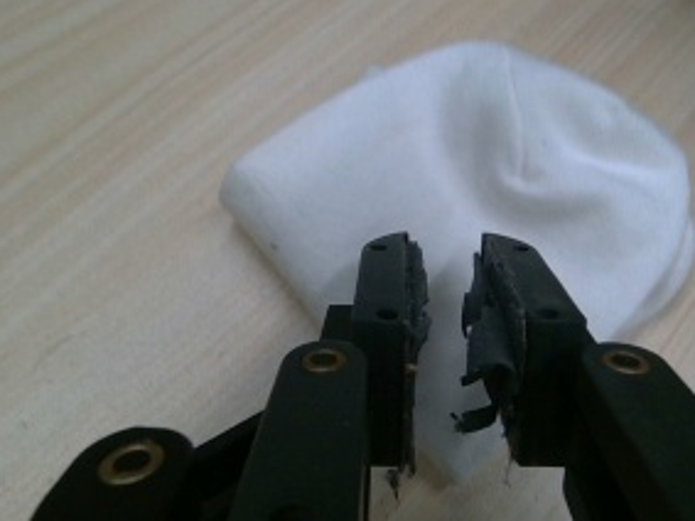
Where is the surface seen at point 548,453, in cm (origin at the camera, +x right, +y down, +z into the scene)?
(2.8, 2.7, 7.3)

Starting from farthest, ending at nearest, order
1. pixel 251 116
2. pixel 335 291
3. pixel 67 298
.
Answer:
pixel 251 116
pixel 67 298
pixel 335 291

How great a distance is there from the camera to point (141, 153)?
0.474 feet

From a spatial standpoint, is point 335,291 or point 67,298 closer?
point 335,291

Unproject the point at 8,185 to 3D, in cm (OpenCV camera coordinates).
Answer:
(-8.4, -1.9, 14.1)

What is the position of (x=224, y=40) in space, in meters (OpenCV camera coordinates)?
(-0.036, -0.065, 0.161)

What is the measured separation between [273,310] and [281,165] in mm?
38

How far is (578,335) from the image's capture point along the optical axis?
0.226 feet

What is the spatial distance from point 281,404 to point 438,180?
0.057 m

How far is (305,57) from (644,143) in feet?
0.321

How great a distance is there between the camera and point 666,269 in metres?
0.098

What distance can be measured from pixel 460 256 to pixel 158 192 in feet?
0.265

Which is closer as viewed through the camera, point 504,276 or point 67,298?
point 504,276

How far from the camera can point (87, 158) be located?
0.473 feet

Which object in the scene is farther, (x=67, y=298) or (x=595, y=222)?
(x=67, y=298)

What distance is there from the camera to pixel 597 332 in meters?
0.097

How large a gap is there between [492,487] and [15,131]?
147 mm

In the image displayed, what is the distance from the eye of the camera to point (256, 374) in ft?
0.393

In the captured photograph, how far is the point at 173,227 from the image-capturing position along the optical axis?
135 millimetres

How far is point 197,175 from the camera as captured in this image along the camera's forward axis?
0.463 ft

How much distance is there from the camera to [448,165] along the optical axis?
0.340 feet

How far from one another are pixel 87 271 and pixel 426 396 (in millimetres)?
86

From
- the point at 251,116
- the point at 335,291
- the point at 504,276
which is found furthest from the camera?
the point at 251,116
